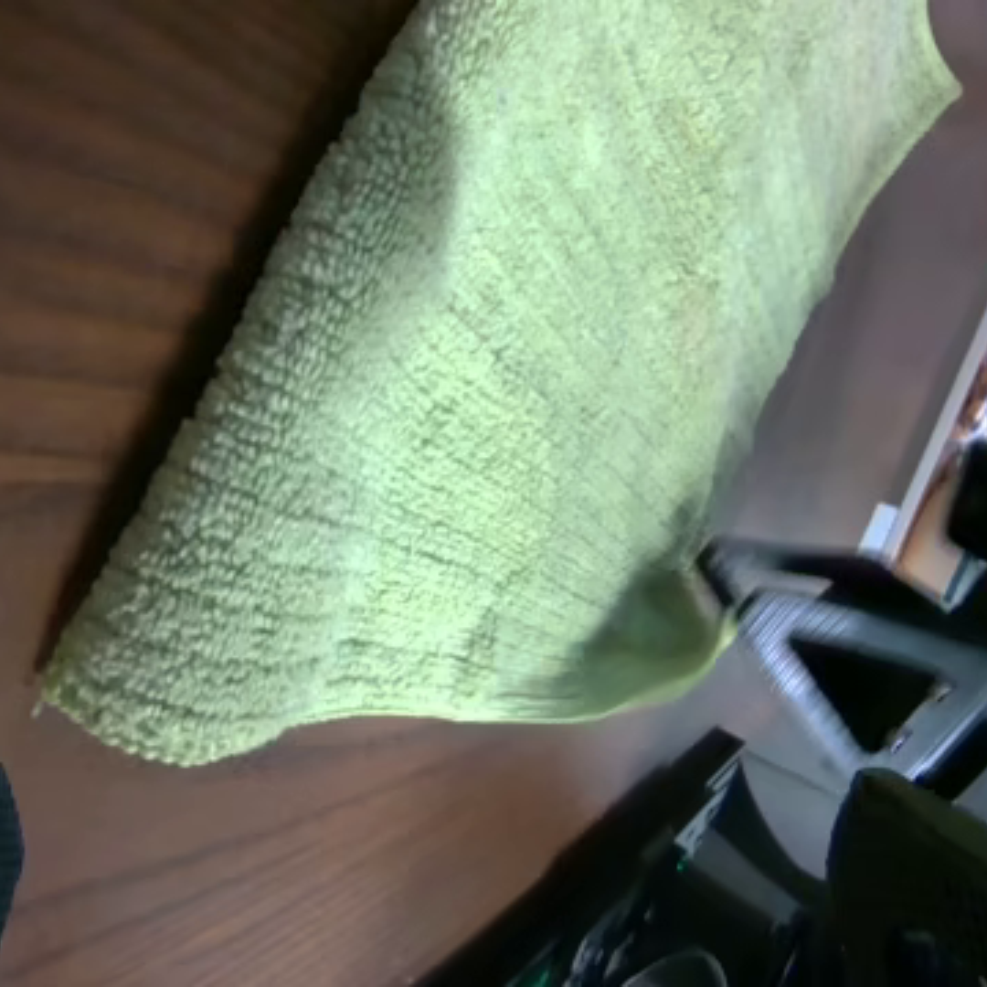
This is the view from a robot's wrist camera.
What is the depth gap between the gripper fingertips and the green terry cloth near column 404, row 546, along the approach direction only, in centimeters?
~8.8 cm
